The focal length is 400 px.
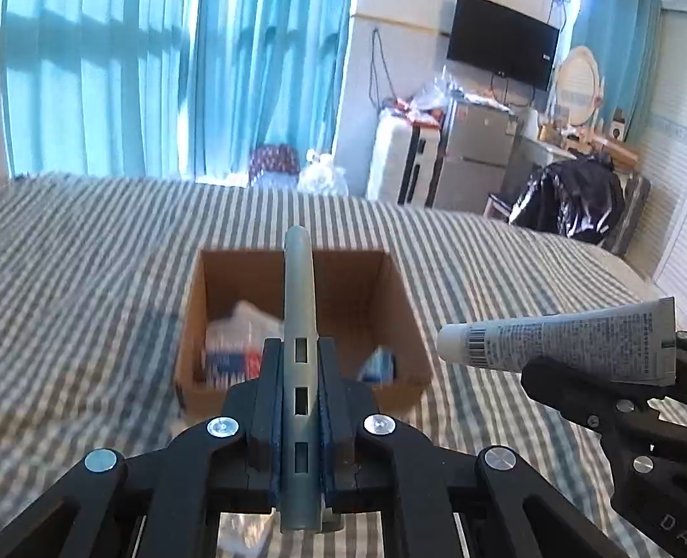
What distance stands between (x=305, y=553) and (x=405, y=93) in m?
2.30

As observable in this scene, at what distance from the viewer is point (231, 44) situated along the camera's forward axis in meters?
1.93

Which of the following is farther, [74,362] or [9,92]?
[9,92]

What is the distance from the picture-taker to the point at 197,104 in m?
2.06

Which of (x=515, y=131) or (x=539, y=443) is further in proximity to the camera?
(x=515, y=131)

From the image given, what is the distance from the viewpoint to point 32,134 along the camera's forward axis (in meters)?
0.77

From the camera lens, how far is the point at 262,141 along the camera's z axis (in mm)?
2340

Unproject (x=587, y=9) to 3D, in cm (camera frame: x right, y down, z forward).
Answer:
(165.5, -165.6, 173.7)

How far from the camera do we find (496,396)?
434 mm

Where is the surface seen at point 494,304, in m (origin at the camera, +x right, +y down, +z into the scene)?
(0.228, 0.040, 0.567)

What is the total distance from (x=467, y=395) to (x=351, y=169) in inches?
82.19

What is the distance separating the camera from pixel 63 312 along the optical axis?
40.5 cm

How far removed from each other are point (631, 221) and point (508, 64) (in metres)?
1.44

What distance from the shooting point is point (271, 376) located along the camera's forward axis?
0.10 metres

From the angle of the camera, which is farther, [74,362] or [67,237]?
[67,237]

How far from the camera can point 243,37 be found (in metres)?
1.93

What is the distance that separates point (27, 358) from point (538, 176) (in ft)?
5.40

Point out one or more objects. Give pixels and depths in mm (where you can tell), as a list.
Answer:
- grey-white checked cover (22, 324): 374 mm
- tube (560, 343): 136 mm
- pale green plastic clip hanger (298, 324)
- open cardboard box (412, 324): 384 mm
